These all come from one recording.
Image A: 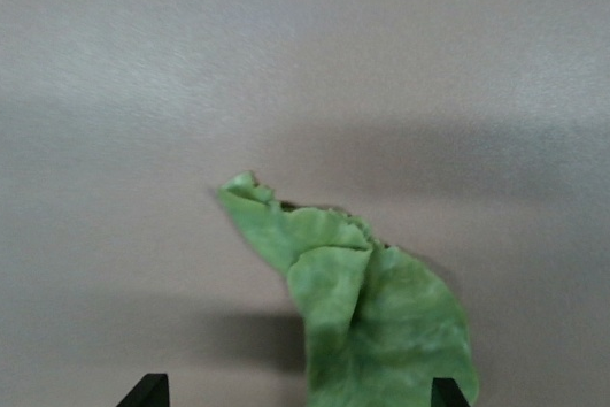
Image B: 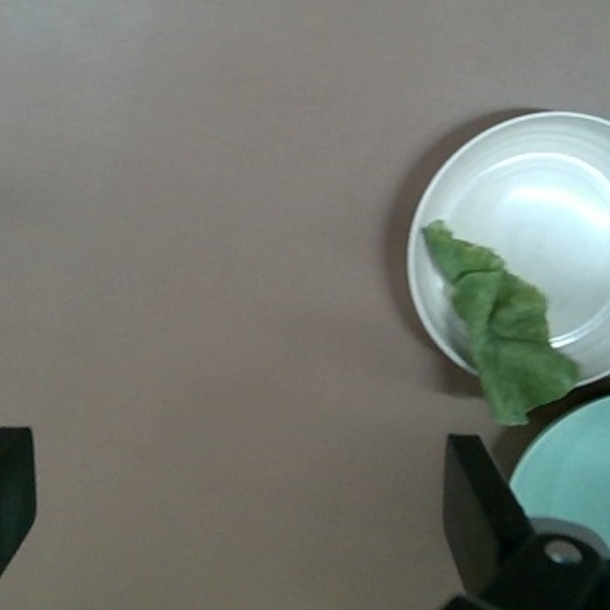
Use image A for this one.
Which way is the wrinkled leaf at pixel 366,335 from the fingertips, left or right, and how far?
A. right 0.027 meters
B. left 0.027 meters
A

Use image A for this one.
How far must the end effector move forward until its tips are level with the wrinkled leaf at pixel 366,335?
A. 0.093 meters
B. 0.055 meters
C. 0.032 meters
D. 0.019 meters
C

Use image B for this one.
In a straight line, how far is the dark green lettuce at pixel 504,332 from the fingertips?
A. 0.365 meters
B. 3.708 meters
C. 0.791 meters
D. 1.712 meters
A

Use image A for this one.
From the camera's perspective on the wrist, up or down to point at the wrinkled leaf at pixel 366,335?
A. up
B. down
A

